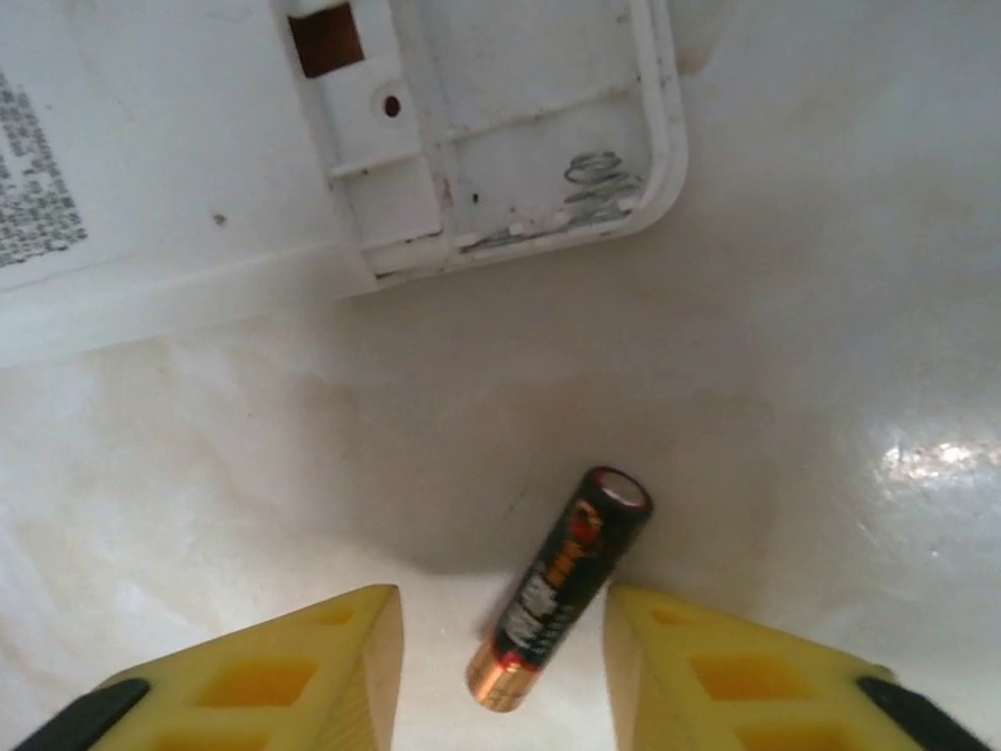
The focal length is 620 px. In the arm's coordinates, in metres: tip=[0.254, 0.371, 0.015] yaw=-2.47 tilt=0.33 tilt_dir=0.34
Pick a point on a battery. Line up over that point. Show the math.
Battery: pixel (610, 507)
Spot straight below the gripper: (505, 613)
Offset right in the picture ≈ 0.015 m
Offset up in the picture ≈ 0.022 m
Picture right, in the arm's axes = (cos(yaw), sin(yaw)) = (cos(-2.47), sin(-2.47)) = (-0.783, -0.622)
Picture up, in the arm's axes = (-sin(yaw), cos(yaw)) = (0.622, -0.783)
Move = offset right * picture right + offset up * picture up = 0.015 * (-0.783, -0.622) + 0.022 * (0.622, -0.783) = (0.002, -0.027) m
Target = tip + move = (0.254, 0.371) + (0.002, -0.027) = (0.256, 0.344) m
Distance to move = sqrt(0.002^2 + (-0.027)^2) = 0.027 m
Lined up to begin with (within 0.02 m)? 0.027 >= 0.02, so no
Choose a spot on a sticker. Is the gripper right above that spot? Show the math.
Sticker: pixel (39, 218)
Spot straight below the gripper: (505, 613)
Offset right in the picture ≈ -0.059 m
Offset up in the picture ≈ 0.059 m
Picture right, in the arm's axes = (cos(yaw), sin(yaw)) = (cos(-2.47), sin(-2.47)) = (-0.783, -0.622)
Picture up, in the arm's axes = (-sin(yaw), cos(yaw)) = (0.622, -0.783)
Move = offset right * picture right + offset up * picture up = -0.059 * (-0.783, -0.622) + 0.059 * (0.622, -0.783) = (0.083, -0.009) m
Target = tip + move = (0.254, 0.371) + (0.083, -0.009) = (0.337, 0.362) m
Distance to move = sqrt(0.083^2 + (-0.009)^2) = 0.083 m
Lined up (within 0.02 m)? 0.083 >= 0.02, so no
